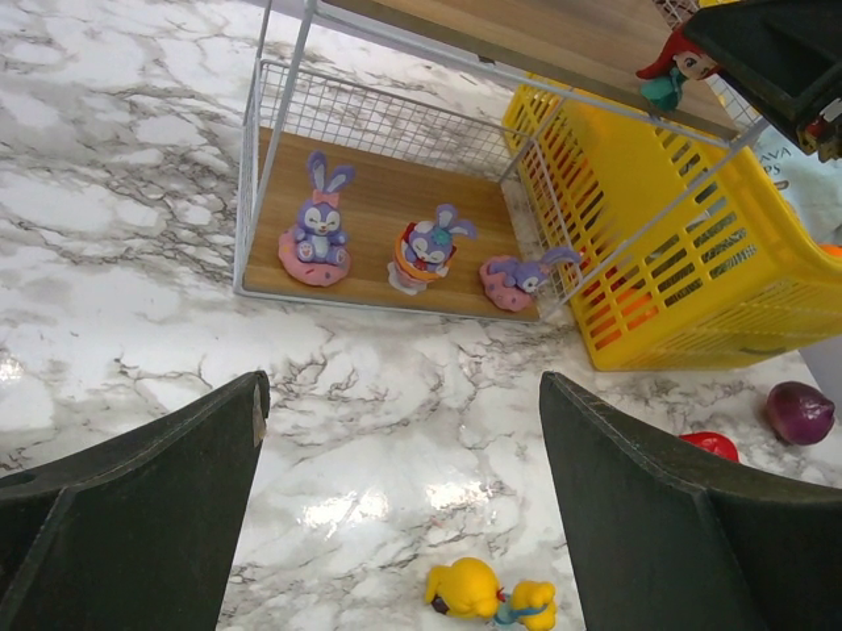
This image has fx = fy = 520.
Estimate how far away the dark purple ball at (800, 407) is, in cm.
62.1
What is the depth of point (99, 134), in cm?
43.5
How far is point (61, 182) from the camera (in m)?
0.400
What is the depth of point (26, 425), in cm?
31.0
